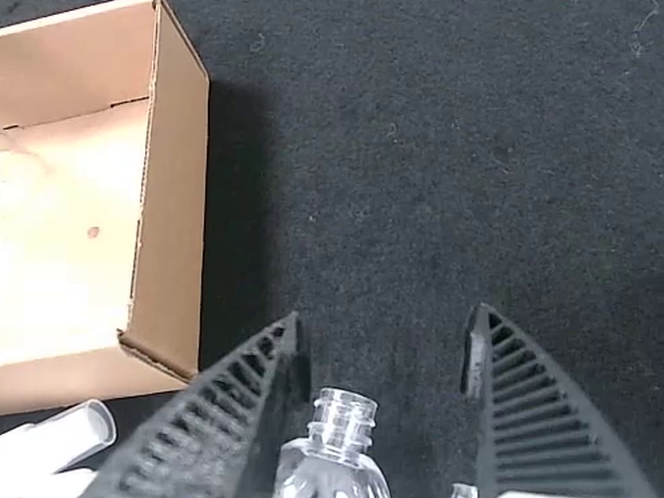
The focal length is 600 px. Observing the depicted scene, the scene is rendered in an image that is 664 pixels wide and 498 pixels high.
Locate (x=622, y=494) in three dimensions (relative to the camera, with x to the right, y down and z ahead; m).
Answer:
(0.040, 0.034, 0.083)

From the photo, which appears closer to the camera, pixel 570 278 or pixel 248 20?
pixel 570 278

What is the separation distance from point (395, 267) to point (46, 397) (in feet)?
0.478

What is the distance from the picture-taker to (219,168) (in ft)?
0.931

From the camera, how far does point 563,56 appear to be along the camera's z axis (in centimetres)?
26.5

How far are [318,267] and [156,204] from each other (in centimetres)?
6.8

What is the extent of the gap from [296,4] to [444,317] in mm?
187

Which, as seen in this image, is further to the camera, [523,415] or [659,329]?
[659,329]

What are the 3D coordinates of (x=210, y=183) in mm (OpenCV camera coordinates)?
(-56, -30, 282)

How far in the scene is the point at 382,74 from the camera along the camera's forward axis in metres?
0.285

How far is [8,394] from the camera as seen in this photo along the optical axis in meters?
0.237

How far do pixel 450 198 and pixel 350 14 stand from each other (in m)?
0.120

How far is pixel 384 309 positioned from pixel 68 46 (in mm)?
182

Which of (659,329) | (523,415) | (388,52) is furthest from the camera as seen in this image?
(388,52)

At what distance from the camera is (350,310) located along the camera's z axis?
0.239 m

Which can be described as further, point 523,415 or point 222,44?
point 222,44

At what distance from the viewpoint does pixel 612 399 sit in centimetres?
20.3

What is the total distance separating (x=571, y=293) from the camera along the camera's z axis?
22.0cm

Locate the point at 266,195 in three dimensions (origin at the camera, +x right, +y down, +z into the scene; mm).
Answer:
(-29, -24, 271)

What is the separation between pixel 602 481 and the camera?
0.085 m

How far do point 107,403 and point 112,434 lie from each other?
1.8 cm

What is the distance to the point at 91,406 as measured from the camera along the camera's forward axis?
23.5 cm

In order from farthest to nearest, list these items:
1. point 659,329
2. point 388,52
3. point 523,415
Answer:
1. point 388,52
2. point 659,329
3. point 523,415
